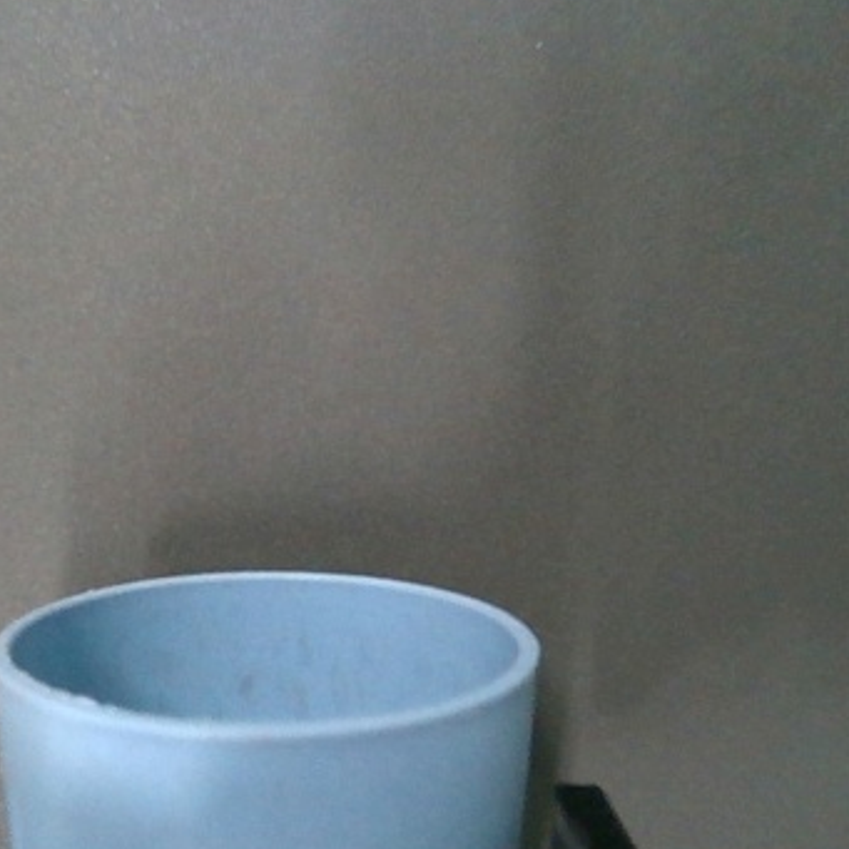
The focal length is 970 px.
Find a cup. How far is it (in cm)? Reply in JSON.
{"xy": [265, 770], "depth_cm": 11.6}
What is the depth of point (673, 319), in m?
0.179
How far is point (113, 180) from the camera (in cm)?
18.1
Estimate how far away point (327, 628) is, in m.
0.173
